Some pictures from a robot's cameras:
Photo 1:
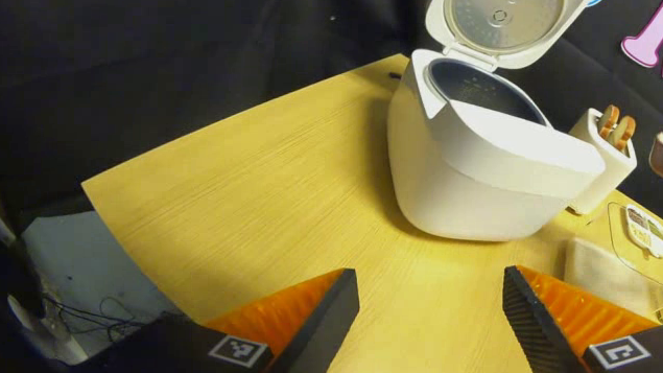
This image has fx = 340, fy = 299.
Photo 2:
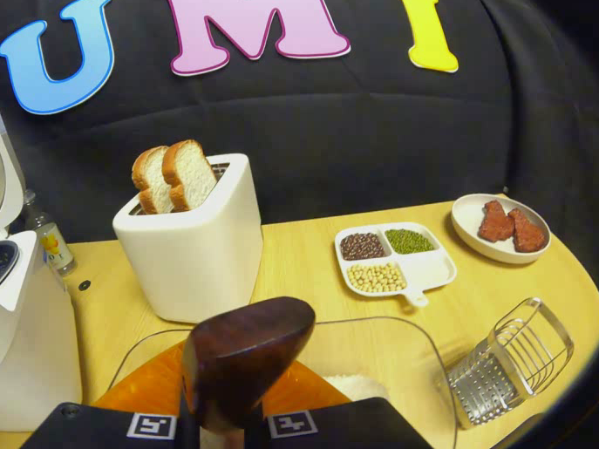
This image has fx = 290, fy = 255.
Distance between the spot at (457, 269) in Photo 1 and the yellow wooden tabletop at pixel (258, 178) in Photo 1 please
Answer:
274 millimetres.
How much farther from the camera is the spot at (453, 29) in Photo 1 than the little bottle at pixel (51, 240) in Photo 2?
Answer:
126 millimetres.
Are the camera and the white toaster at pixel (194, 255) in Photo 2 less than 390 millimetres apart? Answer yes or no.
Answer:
Yes.
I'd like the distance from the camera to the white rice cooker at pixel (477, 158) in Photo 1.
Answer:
286 millimetres.
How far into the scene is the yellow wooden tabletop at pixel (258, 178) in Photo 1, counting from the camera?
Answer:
410 millimetres.
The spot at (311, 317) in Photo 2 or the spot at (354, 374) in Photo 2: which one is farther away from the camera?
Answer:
The spot at (354, 374) in Photo 2.
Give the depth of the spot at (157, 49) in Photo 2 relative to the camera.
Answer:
364 millimetres.
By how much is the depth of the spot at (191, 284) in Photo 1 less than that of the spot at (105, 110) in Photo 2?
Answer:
105 millimetres.
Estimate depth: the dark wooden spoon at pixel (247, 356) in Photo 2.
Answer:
57 millimetres.
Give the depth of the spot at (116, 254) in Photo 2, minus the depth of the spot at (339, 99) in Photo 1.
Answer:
-173 millimetres.
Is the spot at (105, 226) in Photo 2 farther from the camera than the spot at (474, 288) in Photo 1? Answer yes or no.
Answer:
Yes.
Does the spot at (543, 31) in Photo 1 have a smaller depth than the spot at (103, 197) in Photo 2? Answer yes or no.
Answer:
Yes.
